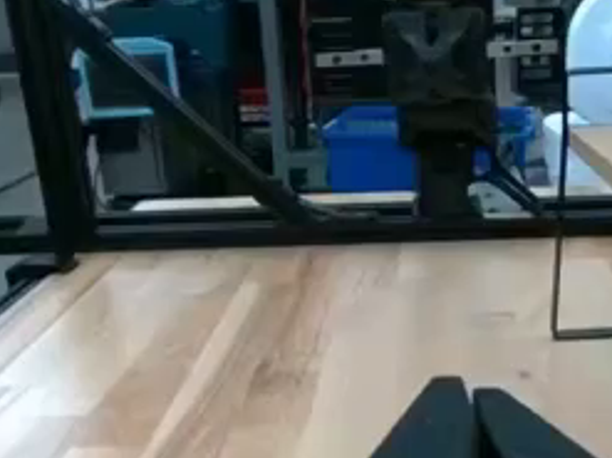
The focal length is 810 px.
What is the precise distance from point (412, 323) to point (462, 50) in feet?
0.640

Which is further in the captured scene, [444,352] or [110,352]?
[110,352]

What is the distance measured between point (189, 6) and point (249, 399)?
2.286 metres

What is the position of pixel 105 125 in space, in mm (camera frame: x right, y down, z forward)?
(-654, -340, 2784)

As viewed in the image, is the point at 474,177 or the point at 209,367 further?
the point at 474,177

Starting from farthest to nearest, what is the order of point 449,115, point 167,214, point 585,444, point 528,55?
point 167,214 → point 449,115 → point 528,55 → point 585,444

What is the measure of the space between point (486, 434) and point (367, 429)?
14.62 inches

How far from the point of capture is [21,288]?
0.723 m

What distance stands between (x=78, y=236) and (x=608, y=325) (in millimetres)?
507

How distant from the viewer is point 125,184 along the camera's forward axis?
2958 millimetres

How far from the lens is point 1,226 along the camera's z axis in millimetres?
851

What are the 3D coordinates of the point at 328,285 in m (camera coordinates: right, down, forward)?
(0.020, 0.047, 0.664)

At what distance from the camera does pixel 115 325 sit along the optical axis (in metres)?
0.623

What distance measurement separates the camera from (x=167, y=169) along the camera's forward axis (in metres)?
2.955

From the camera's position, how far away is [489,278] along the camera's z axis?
651 millimetres

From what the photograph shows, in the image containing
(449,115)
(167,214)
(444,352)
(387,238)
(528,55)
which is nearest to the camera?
(444,352)

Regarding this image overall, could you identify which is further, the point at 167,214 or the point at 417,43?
the point at 167,214

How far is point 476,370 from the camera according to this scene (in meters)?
0.501

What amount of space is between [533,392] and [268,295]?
252mm

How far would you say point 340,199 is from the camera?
912mm

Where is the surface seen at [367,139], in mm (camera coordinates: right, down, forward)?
(174, -239, 2191)

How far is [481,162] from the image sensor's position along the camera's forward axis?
0.826 metres

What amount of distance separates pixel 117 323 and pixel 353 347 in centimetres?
19.3
